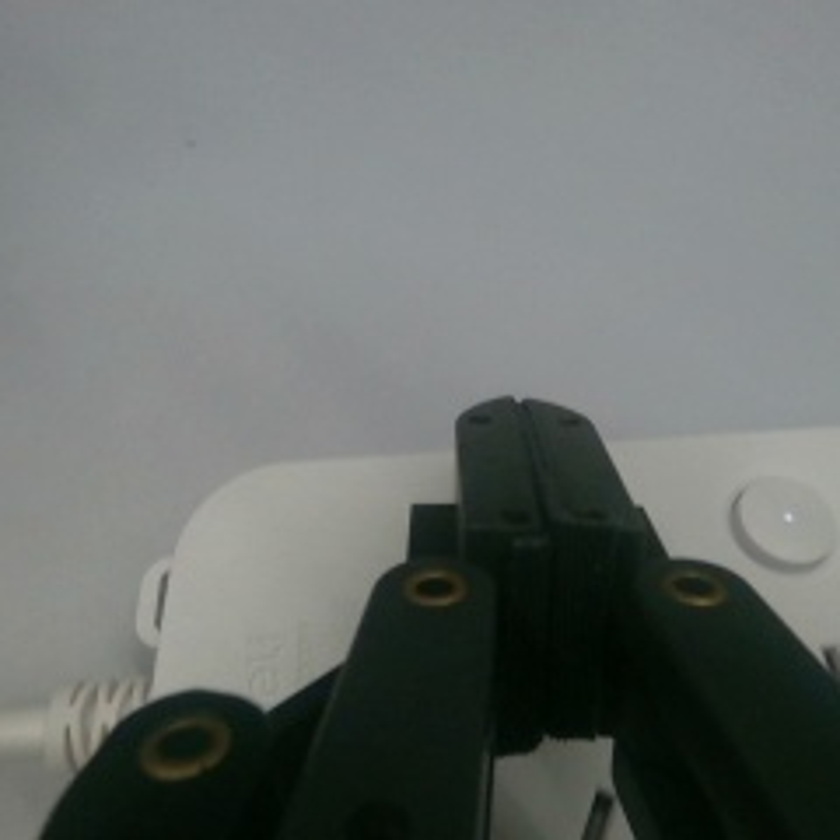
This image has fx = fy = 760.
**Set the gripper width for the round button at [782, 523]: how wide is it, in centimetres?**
1.5 centimetres

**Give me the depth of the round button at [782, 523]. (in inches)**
4.5 inches

